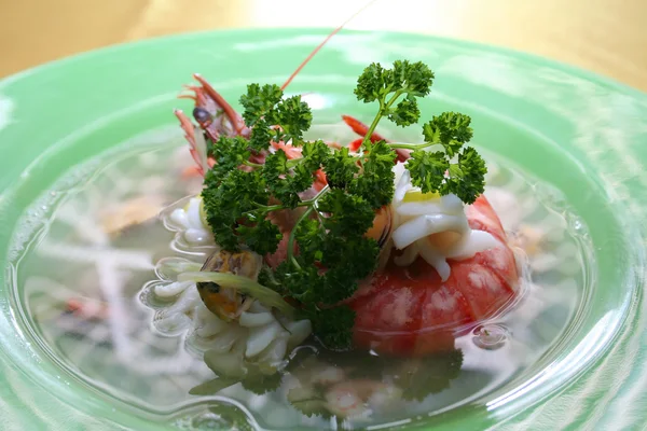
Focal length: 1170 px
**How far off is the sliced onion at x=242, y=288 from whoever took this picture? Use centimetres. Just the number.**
35.1

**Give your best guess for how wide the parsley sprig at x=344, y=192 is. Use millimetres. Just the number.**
63

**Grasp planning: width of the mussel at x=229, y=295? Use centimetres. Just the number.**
1.8

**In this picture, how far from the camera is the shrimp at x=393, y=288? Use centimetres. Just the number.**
36.5

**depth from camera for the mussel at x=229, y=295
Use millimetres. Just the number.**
351

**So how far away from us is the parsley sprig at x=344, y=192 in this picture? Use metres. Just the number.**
0.341

